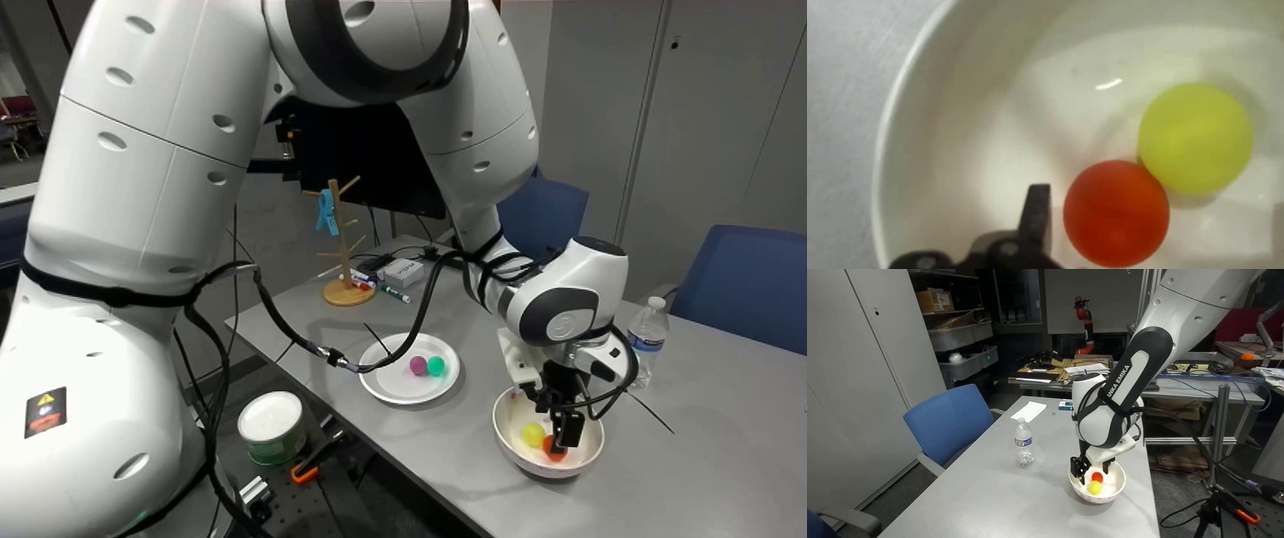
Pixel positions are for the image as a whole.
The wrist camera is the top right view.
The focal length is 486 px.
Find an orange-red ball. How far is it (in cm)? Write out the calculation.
Location: (1115, 214)
Endpoints: (1116, 160), (1116, 268)
Size in the image = 268 - 160 = 108 px
Actual size ≈ 3.9 cm
Distance = focal length × actual size / size in the image = 486 × 3.9 / 108 = 17.5 cm
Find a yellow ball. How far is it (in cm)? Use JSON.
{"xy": [1196, 138], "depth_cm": 16.3}
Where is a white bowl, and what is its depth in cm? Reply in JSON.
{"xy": [952, 25], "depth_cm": 13.4}
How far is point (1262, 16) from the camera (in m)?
0.168
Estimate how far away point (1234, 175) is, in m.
0.165
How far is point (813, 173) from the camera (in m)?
0.220
